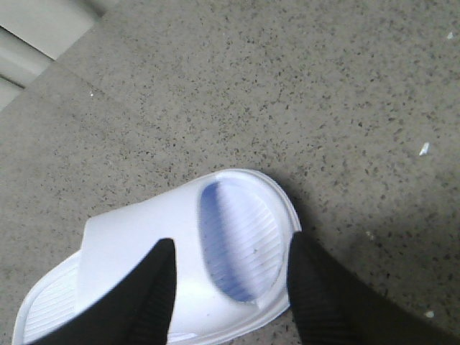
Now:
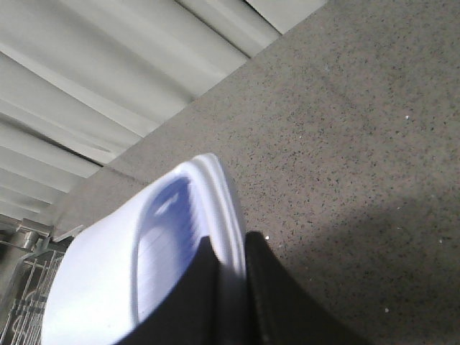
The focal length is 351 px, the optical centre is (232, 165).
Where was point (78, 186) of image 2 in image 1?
out of view
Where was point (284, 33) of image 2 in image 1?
[54, 59]
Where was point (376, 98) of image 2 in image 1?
[131, 119]
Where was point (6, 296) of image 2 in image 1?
out of view
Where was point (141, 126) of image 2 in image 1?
out of view
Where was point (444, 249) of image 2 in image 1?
hidden
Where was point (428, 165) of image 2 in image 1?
[171, 184]
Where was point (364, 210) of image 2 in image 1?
hidden
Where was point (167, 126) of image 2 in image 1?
out of view
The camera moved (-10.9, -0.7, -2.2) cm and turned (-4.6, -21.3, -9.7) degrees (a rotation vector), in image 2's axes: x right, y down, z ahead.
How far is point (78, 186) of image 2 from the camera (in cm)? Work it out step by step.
Same point in image 1: out of view, so can't triangulate
Estimated depth ≈ 112.4 cm
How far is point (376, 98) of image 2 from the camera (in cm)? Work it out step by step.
Same point in image 1: (131, 119)
Lens distortion: small
Corrected for the turn = (131, 119) rotated by (4.6, 21.3, 9.7) degrees = (275, 87)
Parallax in x = 275 - 376 = -101 px
Pixels from centre = 275 - 232 = 43 px
Depth = (focal length * move right - pixels from centre * move ahead) / parallax = (351 * (-10.9) - 43 * (-2.2)) / (-101) = (-3825.9 - (-94.6)) / (-101) = -3731.3 / (-101) = 36.9 cm
